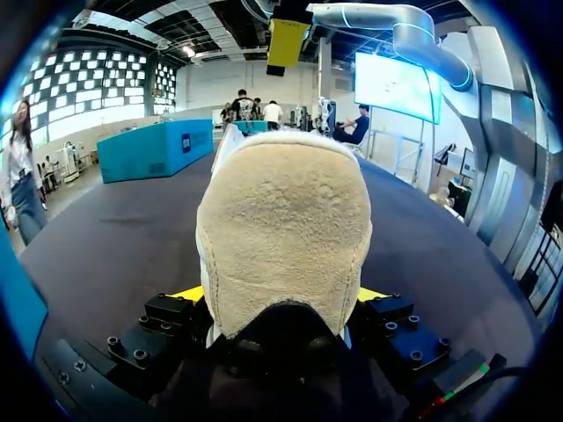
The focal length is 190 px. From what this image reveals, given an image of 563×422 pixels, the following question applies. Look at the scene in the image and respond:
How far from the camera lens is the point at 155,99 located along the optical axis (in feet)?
14.030

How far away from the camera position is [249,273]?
0.065 meters

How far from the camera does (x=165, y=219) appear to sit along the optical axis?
22.8 cm

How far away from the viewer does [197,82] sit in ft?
15.374

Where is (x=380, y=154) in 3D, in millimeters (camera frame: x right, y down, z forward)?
(2282, -1389, 3633)

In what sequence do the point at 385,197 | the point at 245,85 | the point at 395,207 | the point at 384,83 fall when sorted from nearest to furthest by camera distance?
the point at 395,207, the point at 385,197, the point at 384,83, the point at 245,85

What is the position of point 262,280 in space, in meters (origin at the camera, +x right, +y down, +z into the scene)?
(-0.006, 0.024, 0.064)

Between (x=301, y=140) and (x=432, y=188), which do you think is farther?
(x=432, y=188)

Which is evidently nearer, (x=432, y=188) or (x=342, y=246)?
(x=342, y=246)

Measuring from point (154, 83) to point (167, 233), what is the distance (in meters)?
7.048

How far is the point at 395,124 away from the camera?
280.7 centimetres

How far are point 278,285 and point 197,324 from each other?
0.049 metres

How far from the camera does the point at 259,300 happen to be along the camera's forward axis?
2.57 inches

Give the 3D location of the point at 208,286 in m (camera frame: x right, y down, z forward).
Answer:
(-0.029, 0.029, 0.068)

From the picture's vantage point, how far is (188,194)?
304 mm

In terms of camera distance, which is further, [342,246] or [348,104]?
[348,104]

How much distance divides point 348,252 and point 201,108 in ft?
22.379

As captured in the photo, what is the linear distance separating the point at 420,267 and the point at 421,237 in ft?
0.241

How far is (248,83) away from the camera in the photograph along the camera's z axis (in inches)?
195.15

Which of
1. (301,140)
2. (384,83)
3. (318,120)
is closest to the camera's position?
(301,140)

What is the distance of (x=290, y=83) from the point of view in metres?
5.047

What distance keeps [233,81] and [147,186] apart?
21.098 feet

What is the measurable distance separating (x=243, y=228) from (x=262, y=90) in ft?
21.539
